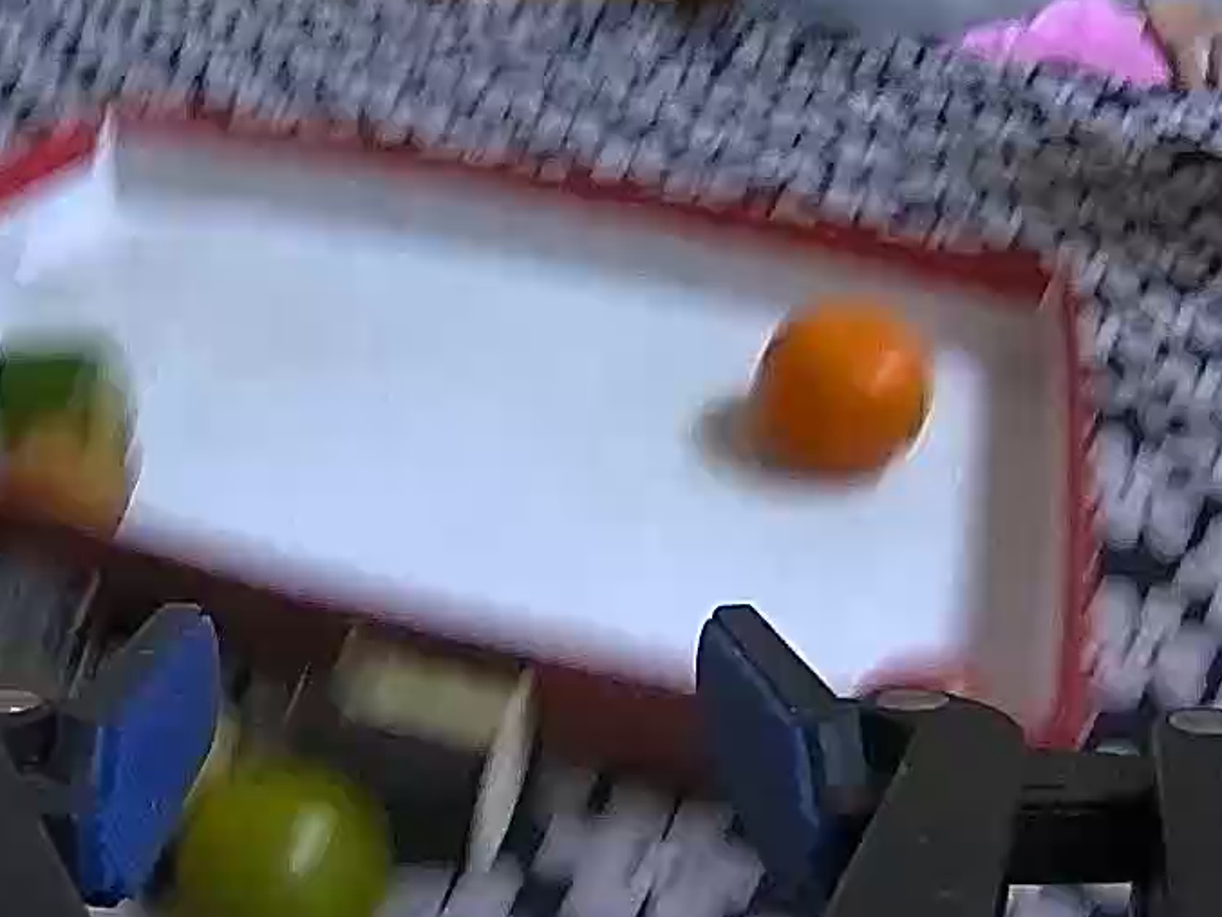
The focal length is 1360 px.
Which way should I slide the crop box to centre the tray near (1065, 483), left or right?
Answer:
right
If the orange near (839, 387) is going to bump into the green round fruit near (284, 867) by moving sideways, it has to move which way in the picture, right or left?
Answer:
left
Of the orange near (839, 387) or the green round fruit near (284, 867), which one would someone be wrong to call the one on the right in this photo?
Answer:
the green round fruit
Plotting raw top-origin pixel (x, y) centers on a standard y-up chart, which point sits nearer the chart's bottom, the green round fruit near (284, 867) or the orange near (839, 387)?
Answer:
the orange
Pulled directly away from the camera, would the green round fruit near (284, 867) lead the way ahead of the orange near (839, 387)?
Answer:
no
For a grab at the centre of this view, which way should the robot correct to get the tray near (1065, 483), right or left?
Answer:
right
